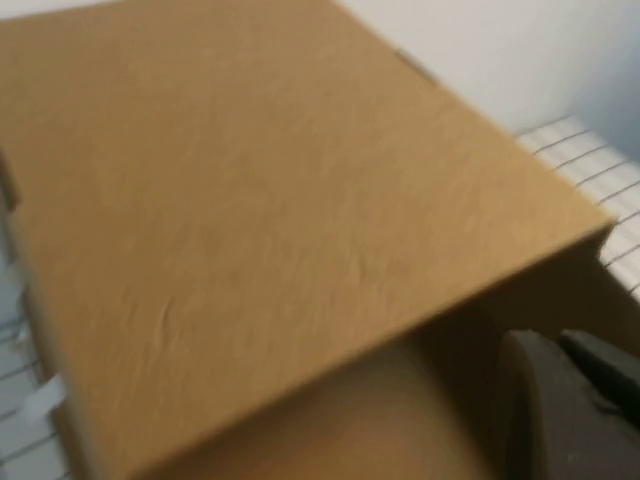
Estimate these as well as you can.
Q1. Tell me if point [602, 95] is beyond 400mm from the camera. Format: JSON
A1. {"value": true}

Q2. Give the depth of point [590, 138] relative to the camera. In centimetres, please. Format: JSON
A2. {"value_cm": 91.3}

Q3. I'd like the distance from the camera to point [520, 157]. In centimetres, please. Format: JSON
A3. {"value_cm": 35.5}

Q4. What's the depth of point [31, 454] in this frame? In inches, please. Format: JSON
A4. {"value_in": 20.6}

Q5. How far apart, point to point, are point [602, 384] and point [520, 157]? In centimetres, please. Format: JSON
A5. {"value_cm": 27.9}

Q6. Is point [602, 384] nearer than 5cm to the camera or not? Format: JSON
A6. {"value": false}

